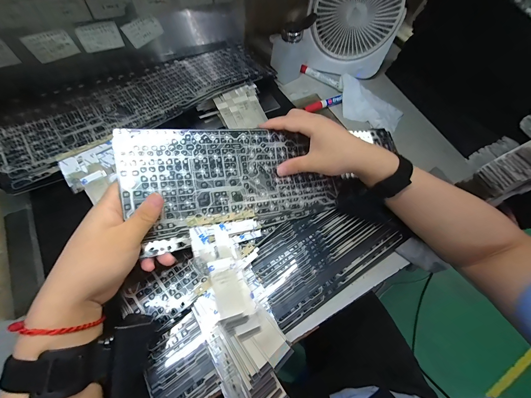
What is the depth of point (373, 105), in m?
0.479
